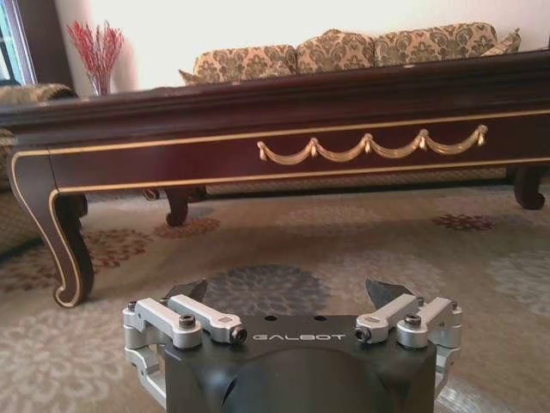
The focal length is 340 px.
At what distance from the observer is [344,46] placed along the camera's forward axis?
227.8cm

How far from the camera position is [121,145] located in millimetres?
750

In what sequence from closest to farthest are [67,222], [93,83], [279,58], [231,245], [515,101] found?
[515,101], [67,222], [231,245], [279,58], [93,83]

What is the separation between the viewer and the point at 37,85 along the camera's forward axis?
57.63 inches

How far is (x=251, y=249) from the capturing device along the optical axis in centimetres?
119.7

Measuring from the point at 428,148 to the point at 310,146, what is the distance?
23.7 centimetres

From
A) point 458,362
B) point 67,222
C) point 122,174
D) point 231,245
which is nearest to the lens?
point 458,362

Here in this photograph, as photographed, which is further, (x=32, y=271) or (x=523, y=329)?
(x=32, y=271)

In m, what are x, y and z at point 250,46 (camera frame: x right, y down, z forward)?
(-0.145, -1.147, 2.375)

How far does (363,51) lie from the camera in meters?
2.272

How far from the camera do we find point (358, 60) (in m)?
2.272

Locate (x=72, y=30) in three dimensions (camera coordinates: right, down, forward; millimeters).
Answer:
(-1476, -1327, 2481)

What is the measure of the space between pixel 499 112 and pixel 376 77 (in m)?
0.251

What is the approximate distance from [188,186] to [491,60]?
2.112 ft

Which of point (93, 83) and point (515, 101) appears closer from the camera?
point (515, 101)

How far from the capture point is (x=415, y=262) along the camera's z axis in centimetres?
97.4

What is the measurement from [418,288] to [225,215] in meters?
1.037

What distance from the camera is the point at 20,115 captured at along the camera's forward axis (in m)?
0.730

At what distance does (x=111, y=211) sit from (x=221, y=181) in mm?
1438

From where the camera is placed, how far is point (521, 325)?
0.659 m

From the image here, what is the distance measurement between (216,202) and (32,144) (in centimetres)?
121.5

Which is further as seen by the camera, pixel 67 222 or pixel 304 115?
pixel 67 222

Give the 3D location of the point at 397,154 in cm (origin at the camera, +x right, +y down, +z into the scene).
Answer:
(26.0, -11.2, 68.9)
